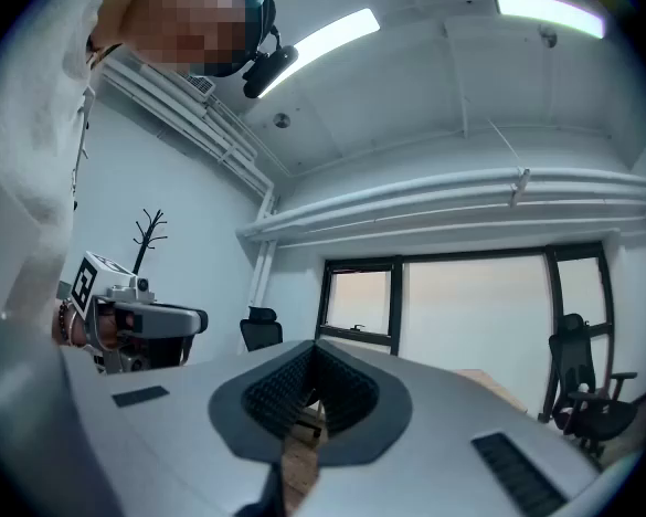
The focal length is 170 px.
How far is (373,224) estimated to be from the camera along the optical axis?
1.665 metres

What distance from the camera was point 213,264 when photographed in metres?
1.951

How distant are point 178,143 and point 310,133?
1796mm

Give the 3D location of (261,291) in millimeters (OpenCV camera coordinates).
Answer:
(-798, 424, 2048)

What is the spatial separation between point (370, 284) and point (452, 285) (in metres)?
0.869

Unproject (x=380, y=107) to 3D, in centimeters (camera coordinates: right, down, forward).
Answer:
(68.6, -175.4, 148.9)

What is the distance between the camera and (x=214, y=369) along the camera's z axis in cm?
6.2

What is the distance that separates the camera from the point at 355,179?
199.2 centimetres

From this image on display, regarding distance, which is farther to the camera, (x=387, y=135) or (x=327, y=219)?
(x=387, y=135)

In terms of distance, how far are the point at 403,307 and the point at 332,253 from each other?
1001 millimetres

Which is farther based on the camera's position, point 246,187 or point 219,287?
point 246,187

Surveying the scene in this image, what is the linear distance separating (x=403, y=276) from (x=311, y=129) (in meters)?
2.187

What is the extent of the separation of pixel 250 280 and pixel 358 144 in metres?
2.542

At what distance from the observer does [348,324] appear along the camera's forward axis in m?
1.868

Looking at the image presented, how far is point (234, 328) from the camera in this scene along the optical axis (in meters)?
2.113

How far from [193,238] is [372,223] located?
2119 mm

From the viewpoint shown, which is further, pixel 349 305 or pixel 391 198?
pixel 349 305

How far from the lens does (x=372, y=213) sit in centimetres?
143.6

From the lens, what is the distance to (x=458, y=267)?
143.1cm

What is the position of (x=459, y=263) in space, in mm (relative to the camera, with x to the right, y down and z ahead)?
(1399, 53, 1436)

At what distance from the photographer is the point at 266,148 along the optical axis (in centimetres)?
199.4

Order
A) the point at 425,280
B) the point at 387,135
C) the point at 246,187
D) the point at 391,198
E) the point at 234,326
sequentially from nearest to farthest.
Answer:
1. the point at 391,198
2. the point at 425,280
3. the point at 387,135
4. the point at 234,326
5. the point at 246,187

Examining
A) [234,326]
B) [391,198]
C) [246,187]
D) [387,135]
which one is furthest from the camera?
[246,187]
